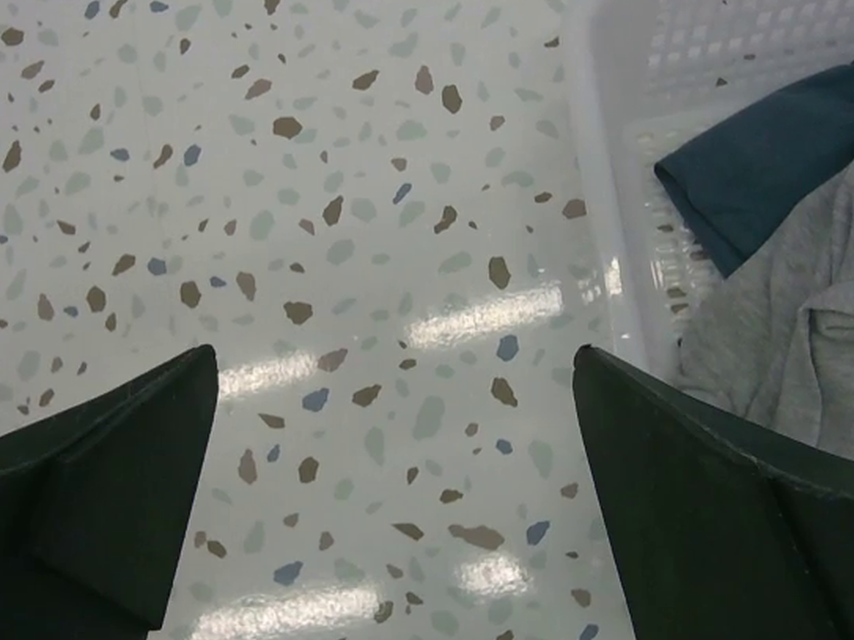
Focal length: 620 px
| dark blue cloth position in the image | column 758, row 162 |
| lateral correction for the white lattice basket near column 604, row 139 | right |
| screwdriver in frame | no |
